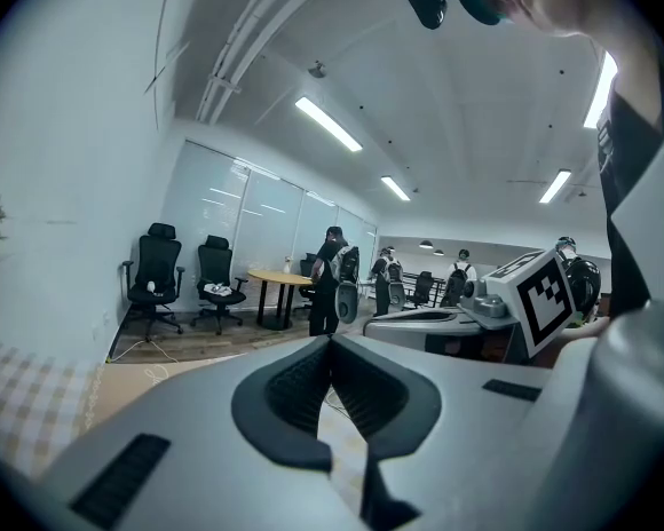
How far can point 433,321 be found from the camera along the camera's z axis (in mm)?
146

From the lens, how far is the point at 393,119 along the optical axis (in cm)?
240.9

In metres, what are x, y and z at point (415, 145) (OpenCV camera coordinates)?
(1.770, -2.476, 2.951)

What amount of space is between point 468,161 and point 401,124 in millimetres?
1815

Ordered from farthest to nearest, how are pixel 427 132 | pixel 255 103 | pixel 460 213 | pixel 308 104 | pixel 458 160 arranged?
pixel 460 213 > pixel 458 160 > pixel 427 132 > pixel 255 103 > pixel 308 104

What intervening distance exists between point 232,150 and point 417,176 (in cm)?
435.0

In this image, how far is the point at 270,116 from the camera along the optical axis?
2022 millimetres

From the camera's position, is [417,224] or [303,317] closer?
[303,317]

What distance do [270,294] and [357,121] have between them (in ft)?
11.540

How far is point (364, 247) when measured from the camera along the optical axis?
4.938 meters

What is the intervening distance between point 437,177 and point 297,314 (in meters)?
4.705

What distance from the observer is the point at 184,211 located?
1796 millimetres

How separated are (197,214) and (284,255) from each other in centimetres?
158.3

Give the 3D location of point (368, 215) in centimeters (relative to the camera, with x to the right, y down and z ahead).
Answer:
(106.7, -145.5, 488.4)

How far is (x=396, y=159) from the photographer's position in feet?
11.507

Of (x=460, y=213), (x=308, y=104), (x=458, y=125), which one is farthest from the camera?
(x=460, y=213)

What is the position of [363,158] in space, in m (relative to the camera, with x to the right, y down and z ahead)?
(0.695, -2.291, 3.288)

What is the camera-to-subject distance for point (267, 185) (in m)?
2.627

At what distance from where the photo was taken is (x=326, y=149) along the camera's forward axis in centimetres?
291.2

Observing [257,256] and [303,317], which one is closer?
[257,256]

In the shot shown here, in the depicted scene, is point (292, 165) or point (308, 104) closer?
point (308, 104)

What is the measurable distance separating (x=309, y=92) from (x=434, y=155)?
2907 mm

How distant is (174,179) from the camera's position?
1.603 metres
